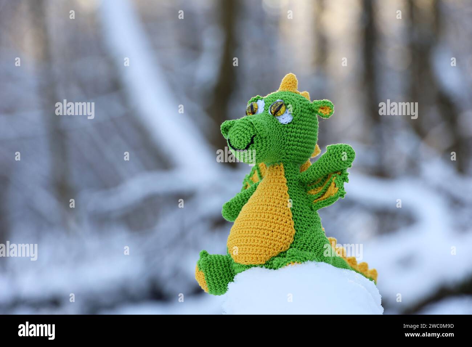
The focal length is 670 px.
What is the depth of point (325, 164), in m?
0.715
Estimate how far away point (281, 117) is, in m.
0.729
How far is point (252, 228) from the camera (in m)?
0.708
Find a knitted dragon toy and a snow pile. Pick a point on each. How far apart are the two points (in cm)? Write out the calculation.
Knitted dragon toy: pixel (280, 191), depth ≈ 72.6 cm
Snow pile: pixel (302, 292), depth ≈ 67.4 cm
Difference in the image plane ≈ 10.2 cm
Depth difference = 72.6 - 67.4 = 5.2 cm
Distance = sqrt(difference in the image plane^2 + depth difference^2) = sqrt(10.2^2 + 5.2^2) = 11.4 cm
